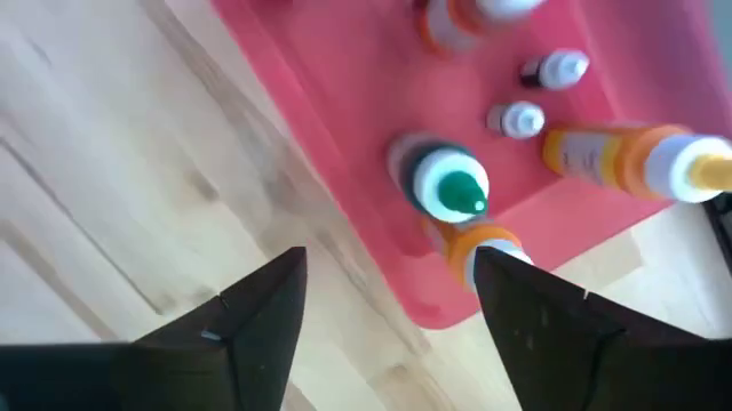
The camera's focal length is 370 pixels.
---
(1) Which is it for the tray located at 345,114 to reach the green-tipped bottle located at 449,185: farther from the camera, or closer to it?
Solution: closer
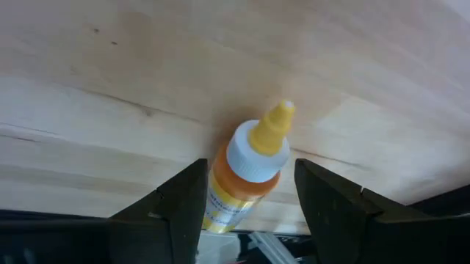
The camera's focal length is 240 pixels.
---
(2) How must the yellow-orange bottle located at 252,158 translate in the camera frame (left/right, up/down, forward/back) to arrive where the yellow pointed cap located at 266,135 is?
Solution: right by 0.006 meters / up by 0.010 meters / back by 0.003 meters
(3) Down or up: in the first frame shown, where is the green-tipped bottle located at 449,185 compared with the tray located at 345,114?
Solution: down
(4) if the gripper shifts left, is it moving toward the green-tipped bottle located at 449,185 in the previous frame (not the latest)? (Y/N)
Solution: N
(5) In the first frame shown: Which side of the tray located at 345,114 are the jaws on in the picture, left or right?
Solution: right
